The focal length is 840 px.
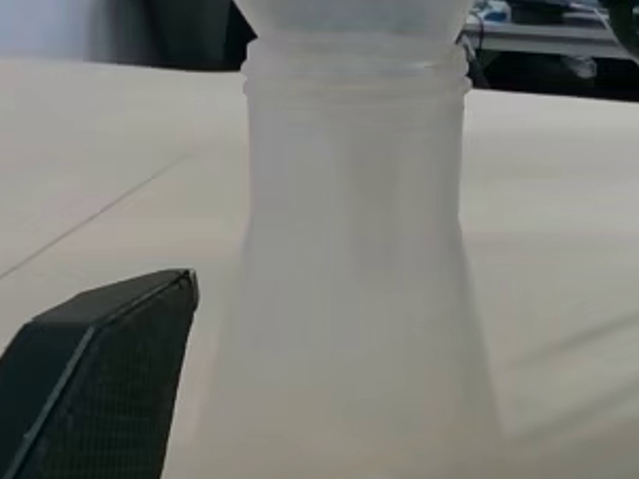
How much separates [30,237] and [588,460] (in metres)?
0.296

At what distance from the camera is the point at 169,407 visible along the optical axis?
3.65 inches

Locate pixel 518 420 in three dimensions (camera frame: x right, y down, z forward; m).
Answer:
(0.066, 0.060, 0.274)

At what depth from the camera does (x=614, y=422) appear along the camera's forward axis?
272 mm

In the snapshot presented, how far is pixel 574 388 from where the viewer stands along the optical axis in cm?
29.3

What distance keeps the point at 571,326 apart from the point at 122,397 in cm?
28.5

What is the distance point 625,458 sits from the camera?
25.3 centimetres

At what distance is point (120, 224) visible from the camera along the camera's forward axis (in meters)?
0.448

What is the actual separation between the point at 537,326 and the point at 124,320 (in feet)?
0.909

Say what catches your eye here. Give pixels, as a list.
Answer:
- bottle (343, 354)

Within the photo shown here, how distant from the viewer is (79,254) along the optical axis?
41.2 cm

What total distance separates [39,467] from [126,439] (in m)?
0.015

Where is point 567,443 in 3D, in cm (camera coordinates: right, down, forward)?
(7.9, 6.6, 26.1)

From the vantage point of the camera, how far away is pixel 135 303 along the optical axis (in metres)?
0.085

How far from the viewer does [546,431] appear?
267 mm

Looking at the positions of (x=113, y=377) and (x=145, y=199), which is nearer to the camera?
(x=113, y=377)
